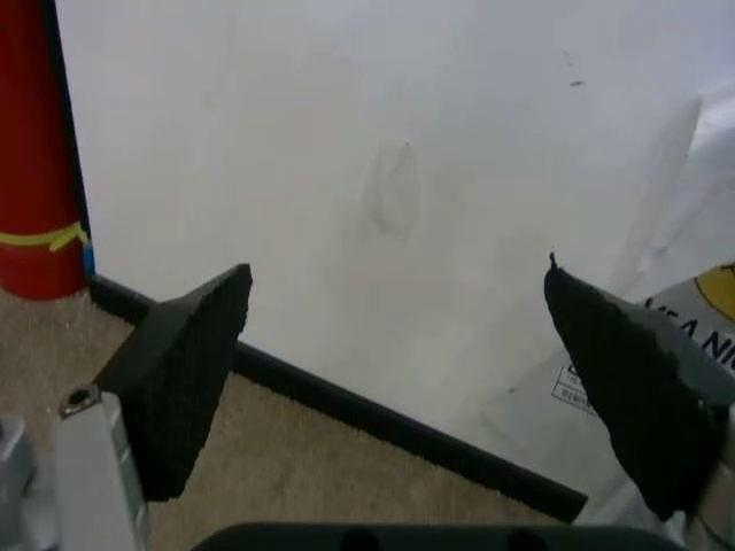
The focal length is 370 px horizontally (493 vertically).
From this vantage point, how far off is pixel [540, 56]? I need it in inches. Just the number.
13.5
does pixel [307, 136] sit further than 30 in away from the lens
No.
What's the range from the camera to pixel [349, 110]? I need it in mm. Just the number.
398
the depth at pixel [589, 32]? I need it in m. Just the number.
0.329
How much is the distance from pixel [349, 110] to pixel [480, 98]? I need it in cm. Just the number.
13.5
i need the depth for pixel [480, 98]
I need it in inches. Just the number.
14.5
